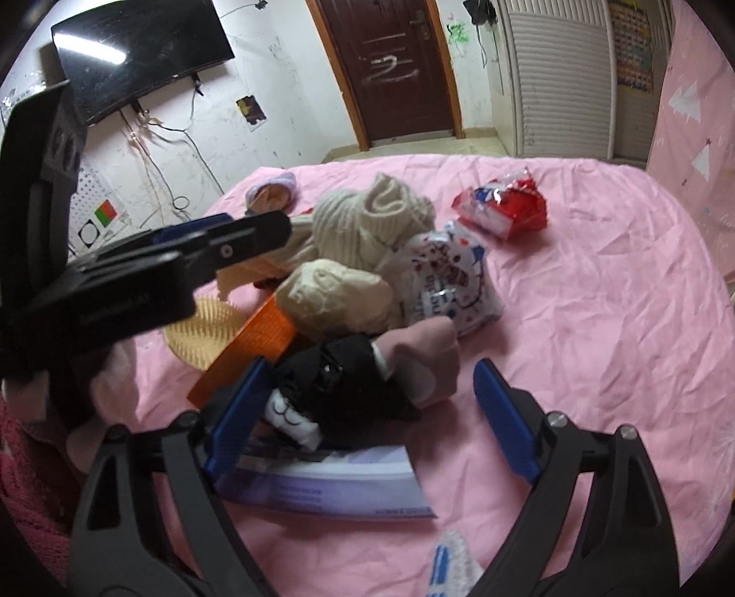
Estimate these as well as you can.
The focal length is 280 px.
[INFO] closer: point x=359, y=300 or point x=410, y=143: Point x=359, y=300
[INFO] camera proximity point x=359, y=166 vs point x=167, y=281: Point x=167, y=281
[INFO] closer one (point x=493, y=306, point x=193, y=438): Point x=193, y=438
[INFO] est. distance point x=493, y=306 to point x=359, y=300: 0.063 m
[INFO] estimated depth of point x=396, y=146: 2.157 m
